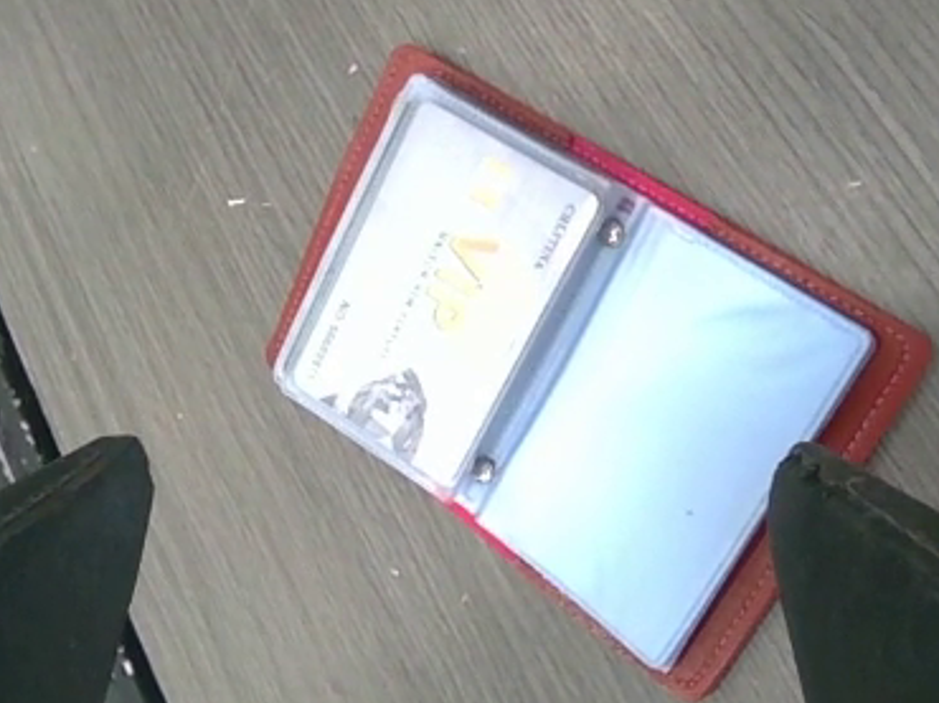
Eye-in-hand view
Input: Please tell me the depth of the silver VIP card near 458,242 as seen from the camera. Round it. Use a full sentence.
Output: The silver VIP card near 458,242 has a depth from the camera of 28 centimeters.
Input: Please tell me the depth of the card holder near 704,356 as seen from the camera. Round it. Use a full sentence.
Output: The card holder near 704,356 has a depth from the camera of 26 centimeters.
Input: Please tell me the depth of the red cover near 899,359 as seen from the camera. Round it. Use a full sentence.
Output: The red cover near 899,359 has a depth from the camera of 24 centimeters.
